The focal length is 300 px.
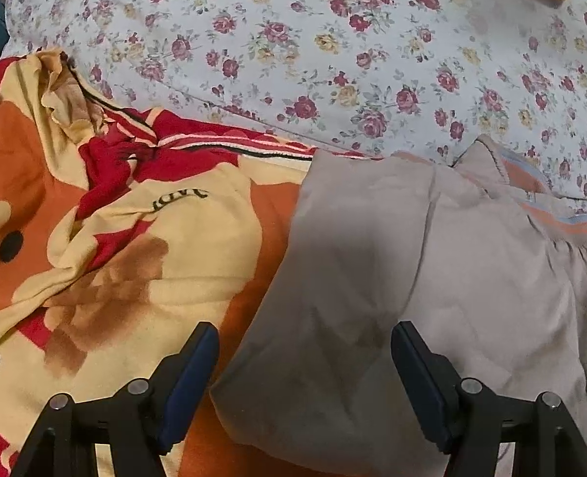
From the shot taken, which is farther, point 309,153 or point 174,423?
point 309,153

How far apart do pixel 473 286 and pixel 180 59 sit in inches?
13.94

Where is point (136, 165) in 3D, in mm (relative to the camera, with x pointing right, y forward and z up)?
(-163, 276, 77)

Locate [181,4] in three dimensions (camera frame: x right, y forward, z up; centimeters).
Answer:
(-13.8, 26.2, 28.4)

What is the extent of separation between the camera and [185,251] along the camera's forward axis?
0.636ft

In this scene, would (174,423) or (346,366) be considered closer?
(174,423)

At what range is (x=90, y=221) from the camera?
0.191m

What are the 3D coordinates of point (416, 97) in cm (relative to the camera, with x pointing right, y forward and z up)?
(13.1, 27.9, 15.4)

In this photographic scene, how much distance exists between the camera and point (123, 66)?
283mm

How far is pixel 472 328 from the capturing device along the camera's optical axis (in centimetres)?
13.5

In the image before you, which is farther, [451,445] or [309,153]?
[309,153]

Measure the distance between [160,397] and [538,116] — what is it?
0.448 meters

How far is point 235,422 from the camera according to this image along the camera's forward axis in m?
0.112

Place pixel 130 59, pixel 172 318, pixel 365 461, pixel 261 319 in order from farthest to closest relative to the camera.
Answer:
pixel 130 59, pixel 172 318, pixel 261 319, pixel 365 461

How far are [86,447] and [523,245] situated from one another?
0.816ft

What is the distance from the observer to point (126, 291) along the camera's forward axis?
0.158m

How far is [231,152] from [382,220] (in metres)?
0.190

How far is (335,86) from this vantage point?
284 mm

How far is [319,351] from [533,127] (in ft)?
1.234

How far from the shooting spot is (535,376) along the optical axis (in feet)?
0.372

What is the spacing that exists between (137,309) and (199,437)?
0.081 m

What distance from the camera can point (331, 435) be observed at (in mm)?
103

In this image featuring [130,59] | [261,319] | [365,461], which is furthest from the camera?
[130,59]
